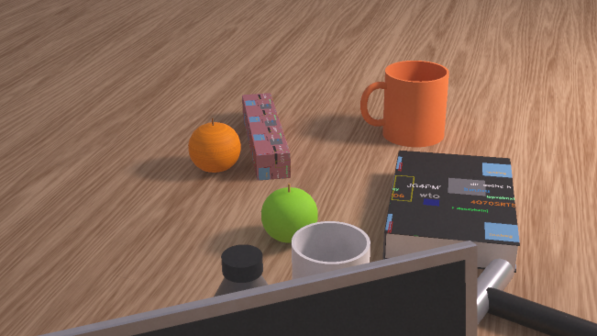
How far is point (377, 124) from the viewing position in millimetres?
1120

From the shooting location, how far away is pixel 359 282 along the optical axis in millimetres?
481

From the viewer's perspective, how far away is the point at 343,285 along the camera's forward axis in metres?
0.477

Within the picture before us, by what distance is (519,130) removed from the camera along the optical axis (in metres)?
1.149

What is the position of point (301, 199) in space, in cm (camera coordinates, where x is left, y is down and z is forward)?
(-0.3, 3.5, 86.0)

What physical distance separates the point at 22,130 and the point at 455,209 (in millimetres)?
673

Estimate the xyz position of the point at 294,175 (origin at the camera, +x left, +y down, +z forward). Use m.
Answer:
(0.005, 0.010, 1.031)

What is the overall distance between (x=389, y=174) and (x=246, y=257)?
0.501 metres

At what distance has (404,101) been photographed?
3.534 feet

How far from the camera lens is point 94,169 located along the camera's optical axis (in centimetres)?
105.4

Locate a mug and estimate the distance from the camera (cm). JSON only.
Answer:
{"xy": [411, 103], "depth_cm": 107.5}

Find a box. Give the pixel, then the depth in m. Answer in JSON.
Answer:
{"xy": [266, 138], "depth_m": 1.048}

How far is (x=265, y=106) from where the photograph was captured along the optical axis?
3.756ft

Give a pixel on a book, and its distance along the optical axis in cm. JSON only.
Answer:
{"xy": [452, 206], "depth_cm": 88.7}

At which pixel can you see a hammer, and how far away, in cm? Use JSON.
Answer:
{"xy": [574, 327], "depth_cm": 71.4}

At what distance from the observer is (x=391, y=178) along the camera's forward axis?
40.20 inches

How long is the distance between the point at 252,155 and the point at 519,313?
1.481 feet
